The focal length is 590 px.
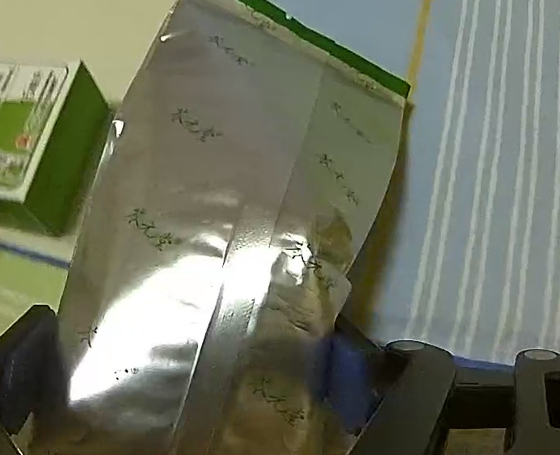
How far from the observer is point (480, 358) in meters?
0.176

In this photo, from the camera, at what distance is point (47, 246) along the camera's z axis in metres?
0.200

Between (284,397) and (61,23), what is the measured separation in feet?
0.657

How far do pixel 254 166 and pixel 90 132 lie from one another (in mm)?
97

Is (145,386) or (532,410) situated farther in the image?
(145,386)

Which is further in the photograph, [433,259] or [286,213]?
[433,259]

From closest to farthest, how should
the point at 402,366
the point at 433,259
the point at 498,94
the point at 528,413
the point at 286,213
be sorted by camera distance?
the point at 528,413 < the point at 402,366 < the point at 286,213 < the point at 433,259 < the point at 498,94

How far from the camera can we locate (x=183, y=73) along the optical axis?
0.143 metres

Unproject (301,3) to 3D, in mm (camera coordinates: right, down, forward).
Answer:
(10, -89, 232)

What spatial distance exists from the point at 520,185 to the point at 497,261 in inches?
1.14

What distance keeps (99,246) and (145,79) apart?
4.6 cm

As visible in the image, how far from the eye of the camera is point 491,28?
8.70 inches

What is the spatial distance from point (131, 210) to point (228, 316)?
2.9 cm

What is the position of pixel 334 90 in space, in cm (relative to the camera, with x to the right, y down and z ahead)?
(1.5, -3.5, 15.4)

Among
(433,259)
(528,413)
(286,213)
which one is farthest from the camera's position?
(433,259)

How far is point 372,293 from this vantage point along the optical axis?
0.186m

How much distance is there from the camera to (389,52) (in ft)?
0.721

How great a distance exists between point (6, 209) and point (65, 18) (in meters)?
0.102

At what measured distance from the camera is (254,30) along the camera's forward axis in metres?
0.153

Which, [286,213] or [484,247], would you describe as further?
[484,247]

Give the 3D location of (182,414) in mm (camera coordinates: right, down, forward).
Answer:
(-17, 34, 105)

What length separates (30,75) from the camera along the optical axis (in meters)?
0.192

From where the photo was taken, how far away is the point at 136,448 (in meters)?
0.102
